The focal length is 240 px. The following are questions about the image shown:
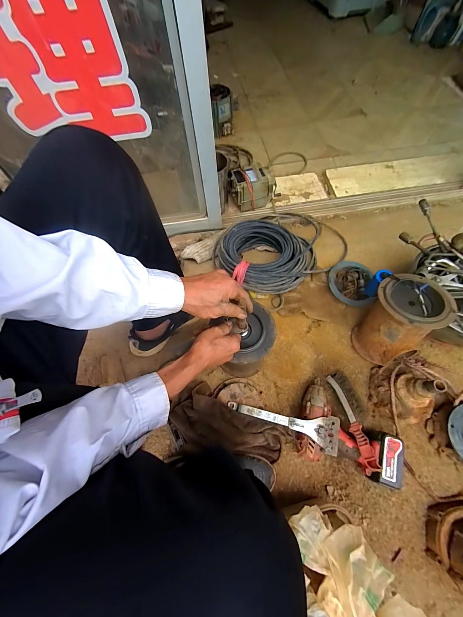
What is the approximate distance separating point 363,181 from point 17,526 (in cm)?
139.5

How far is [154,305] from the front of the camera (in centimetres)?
34.6

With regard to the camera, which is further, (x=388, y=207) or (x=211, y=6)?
(x=211, y=6)

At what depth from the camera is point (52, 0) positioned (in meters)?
0.441

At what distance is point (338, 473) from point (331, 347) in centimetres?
31.8

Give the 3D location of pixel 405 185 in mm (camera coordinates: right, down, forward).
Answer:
(766, -544, 1068)

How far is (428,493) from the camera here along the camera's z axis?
22.70 inches

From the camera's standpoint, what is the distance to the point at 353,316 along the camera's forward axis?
30.03 inches

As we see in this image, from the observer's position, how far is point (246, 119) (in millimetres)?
1274

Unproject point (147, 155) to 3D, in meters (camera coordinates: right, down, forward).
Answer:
(-0.259, -0.473, 0.747)

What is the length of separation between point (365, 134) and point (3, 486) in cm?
166.0

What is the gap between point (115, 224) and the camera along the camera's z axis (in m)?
0.348

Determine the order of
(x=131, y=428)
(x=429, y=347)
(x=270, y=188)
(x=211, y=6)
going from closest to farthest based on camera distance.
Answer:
(x=131, y=428)
(x=429, y=347)
(x=270, y=188)
(x=211, y=6)

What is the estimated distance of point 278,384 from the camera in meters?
0.683

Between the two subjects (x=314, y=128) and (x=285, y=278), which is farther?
(x=314, y=128)

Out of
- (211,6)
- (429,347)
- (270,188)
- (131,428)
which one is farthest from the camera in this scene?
(211,6)

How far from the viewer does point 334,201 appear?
40.76 inches

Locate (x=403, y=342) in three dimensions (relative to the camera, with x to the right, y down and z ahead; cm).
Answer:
(41.3, 8.2, 58.1)

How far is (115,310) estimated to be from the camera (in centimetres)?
34.4

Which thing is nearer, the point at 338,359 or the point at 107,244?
the point at 107,244

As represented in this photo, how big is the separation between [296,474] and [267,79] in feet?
6.467

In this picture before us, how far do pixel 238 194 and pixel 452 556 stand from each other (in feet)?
3.728

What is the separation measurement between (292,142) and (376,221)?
592mm
